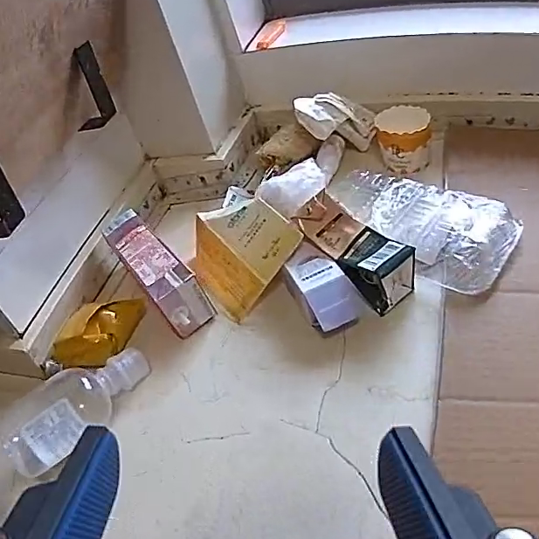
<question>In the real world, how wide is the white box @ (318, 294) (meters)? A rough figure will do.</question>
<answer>0.04 m</answer>
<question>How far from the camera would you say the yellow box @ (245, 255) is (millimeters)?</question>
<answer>430 mm</answer>
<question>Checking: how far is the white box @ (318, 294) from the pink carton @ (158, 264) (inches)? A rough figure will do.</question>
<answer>5 in</answer>
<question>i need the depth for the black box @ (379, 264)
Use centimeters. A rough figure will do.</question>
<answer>36 cm</answer>
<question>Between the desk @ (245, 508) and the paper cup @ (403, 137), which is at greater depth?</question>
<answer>The paper cup</answer>
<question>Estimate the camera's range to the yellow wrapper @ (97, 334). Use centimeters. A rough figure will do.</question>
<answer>42 cm</answer>
